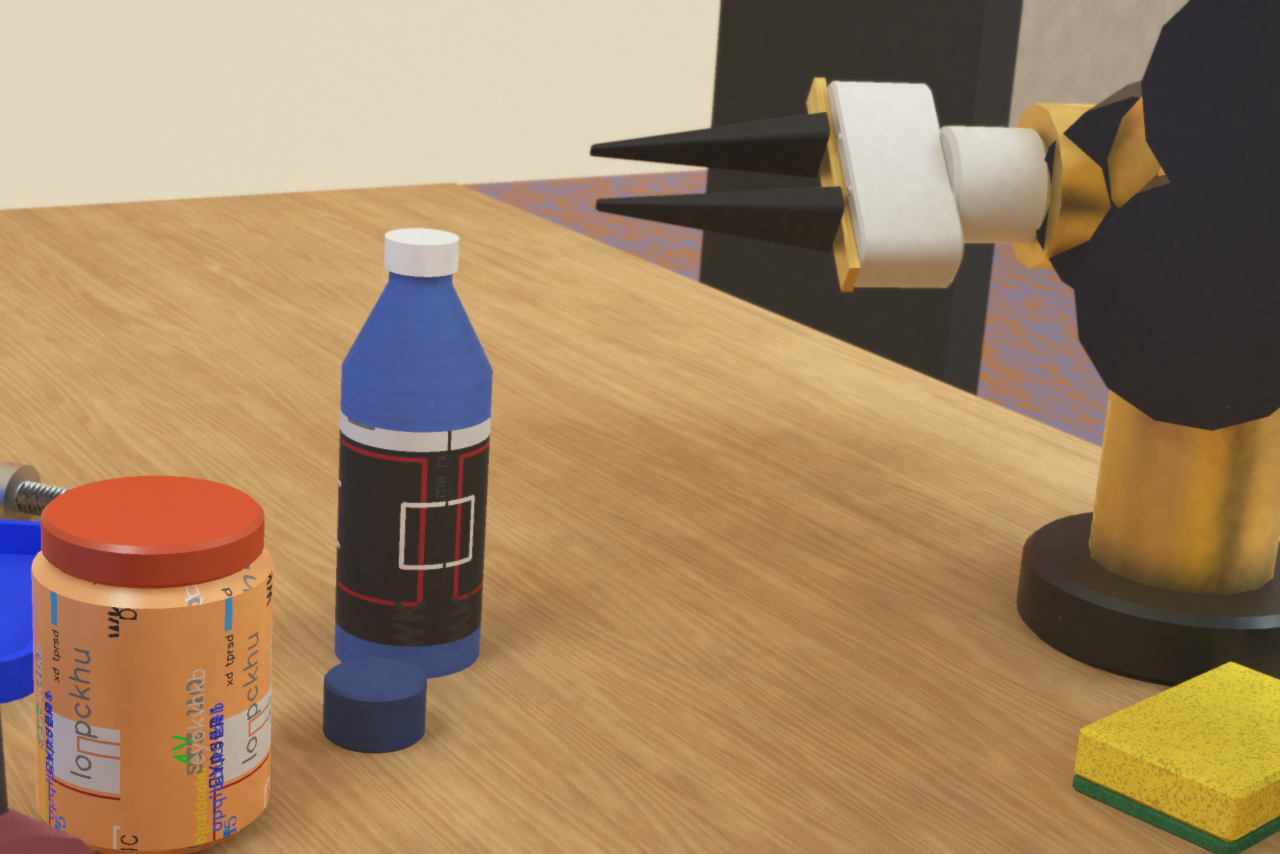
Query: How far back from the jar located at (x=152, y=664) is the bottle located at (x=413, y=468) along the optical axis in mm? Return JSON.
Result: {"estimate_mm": 155}
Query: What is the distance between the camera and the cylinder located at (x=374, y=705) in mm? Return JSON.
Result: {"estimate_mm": 835}
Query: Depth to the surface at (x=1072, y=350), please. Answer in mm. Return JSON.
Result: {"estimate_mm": 4628}
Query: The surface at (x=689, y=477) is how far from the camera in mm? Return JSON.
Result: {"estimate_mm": 1184}
